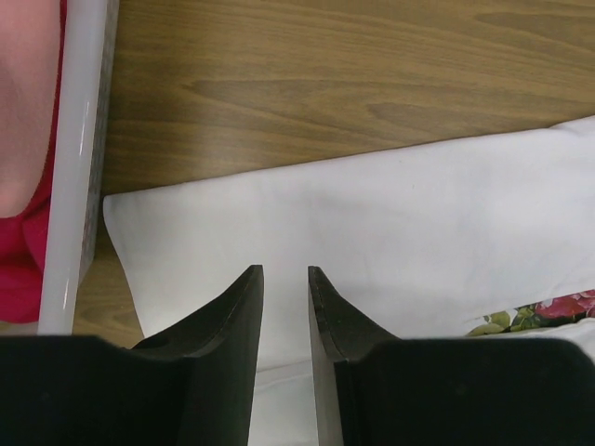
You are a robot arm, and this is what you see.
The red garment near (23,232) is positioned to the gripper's left.
